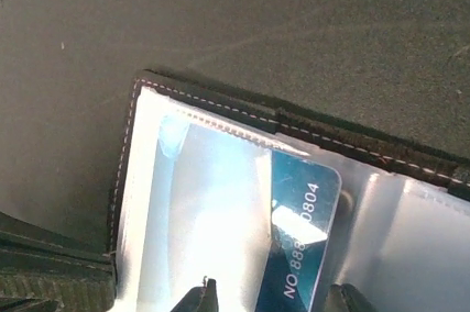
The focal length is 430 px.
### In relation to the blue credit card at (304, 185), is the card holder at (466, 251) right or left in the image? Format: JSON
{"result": "right"}

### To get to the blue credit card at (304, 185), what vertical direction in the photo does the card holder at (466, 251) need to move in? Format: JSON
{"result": "up"}

